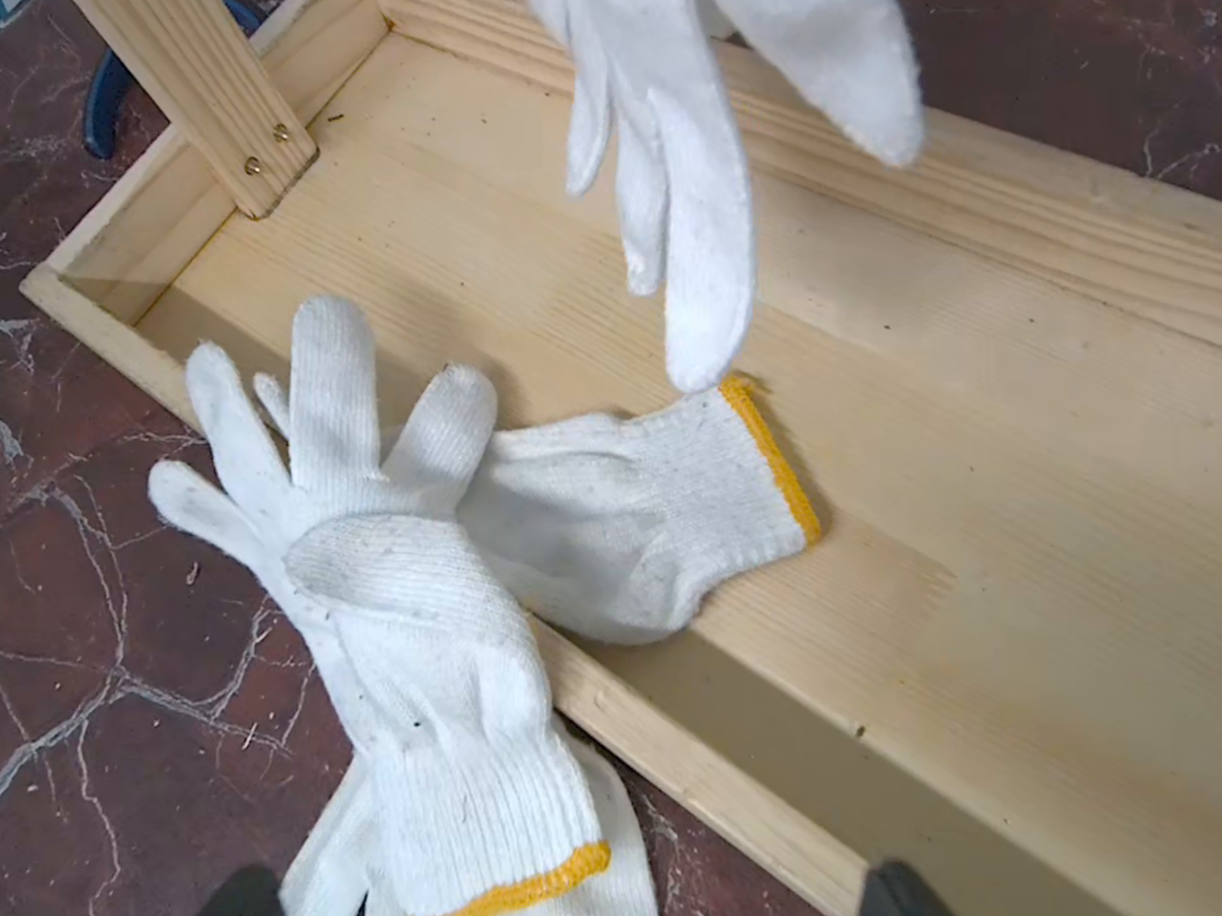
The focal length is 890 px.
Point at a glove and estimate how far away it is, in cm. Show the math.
Pixel: (343, 531)
Opposite edges: (292, 397), (587, 877)
Span in pixels = sqrt((587 - 292)**2 + (877 - 397)**2) = 563 px
Real span ~ 17.6 cm
Depth = focal length * real span / span in pixels = 890 * 17.6 / 563 = 27.8 cm
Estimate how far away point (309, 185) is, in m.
0.451
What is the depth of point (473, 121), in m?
0.444
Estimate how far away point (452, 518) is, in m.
0.310
